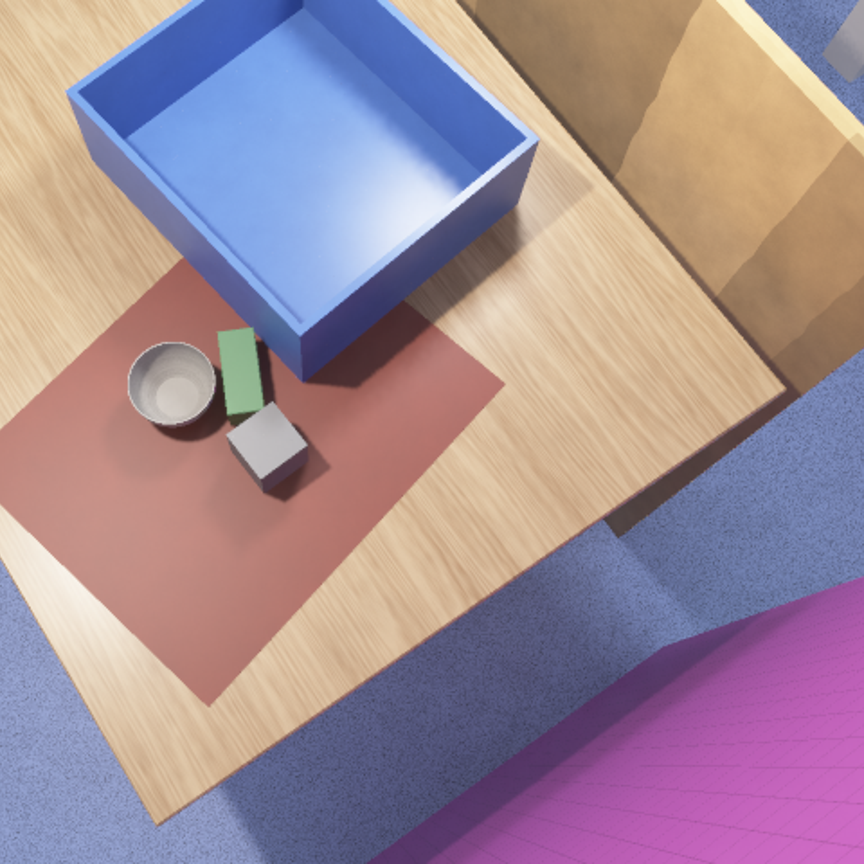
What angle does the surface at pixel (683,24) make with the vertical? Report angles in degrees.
0 degrees
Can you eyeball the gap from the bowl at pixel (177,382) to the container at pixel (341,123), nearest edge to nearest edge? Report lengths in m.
0.061 metres
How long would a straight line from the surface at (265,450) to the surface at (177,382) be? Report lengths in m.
0.136 metres
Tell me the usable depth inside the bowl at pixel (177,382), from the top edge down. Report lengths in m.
0.041 metres
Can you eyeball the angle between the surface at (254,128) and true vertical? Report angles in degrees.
90 degrees
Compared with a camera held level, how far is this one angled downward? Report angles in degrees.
72 degrees
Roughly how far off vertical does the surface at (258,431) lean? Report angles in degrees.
90 degrees
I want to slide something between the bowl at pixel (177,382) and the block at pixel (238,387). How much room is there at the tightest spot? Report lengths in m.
0.007 metres
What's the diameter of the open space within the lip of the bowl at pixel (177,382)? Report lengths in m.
0.081 metres
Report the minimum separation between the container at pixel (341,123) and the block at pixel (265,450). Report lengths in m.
0.046 metres
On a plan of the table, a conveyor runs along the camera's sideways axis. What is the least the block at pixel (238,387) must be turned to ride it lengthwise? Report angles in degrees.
80 degrees
